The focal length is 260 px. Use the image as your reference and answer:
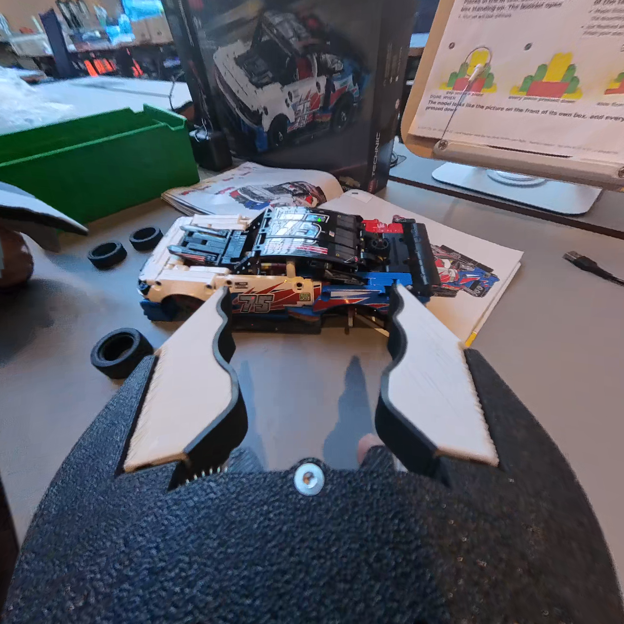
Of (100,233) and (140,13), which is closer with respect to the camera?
(100,233)

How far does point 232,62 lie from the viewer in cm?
44.6

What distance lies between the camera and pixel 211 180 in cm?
49.2

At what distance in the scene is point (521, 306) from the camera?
26.3 centimetres

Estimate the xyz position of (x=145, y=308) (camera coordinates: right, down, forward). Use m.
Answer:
(-0.168, -0.004, 0.264)

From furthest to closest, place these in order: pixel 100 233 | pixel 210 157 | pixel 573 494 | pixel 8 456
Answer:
pixel 210 157 > pixel 100 233 > pixel 8 456 > pixel 573 494

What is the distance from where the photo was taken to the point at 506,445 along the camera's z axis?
62 mm

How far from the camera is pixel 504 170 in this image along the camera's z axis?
342 millimetres

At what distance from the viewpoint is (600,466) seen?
0.564ft

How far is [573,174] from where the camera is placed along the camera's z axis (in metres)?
0.30

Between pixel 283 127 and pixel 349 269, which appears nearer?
pixel 349 269

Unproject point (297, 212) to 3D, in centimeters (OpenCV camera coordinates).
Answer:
(-1.4, -9.8, 25.9)

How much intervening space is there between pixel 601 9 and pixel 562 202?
19.7 cm

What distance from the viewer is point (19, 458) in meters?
0.20

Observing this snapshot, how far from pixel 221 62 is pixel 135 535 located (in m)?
0.65

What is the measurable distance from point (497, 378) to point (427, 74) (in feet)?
1.52

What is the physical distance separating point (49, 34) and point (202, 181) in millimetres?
3215
